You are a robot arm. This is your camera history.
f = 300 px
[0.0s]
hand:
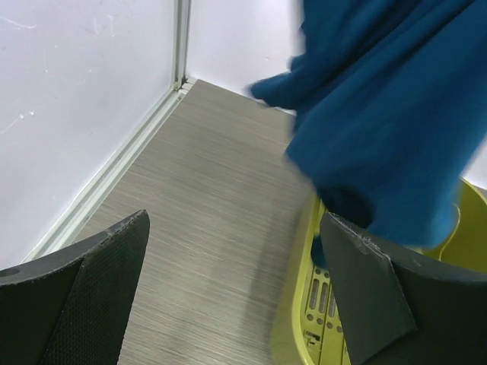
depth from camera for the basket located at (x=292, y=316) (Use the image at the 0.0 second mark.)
0.293 m.
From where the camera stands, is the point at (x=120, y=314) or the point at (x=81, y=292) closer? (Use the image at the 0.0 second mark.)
The point at (x=81, y=292).
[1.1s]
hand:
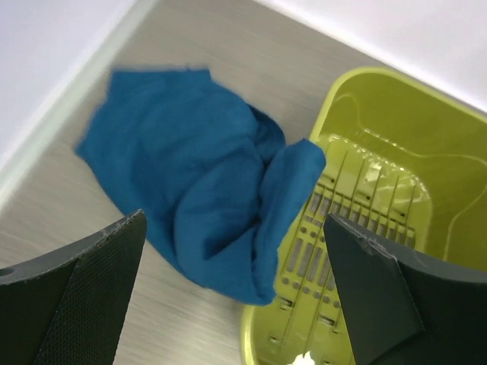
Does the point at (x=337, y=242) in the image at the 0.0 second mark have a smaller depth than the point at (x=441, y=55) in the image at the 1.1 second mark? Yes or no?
Yes.
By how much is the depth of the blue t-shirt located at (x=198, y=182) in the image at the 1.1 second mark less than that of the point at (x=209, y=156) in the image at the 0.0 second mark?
0.204 m.
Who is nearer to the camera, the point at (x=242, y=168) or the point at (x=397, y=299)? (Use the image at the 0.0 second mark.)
The point at (x=397, y=299).
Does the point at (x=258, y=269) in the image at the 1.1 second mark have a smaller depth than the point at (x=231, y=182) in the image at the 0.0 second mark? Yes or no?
Yes.
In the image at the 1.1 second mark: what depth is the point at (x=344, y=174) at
0.475 m.
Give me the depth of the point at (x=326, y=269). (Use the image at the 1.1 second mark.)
0.424 m.
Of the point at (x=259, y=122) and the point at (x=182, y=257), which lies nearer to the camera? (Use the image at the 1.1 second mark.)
The point at (x=182, y=257).
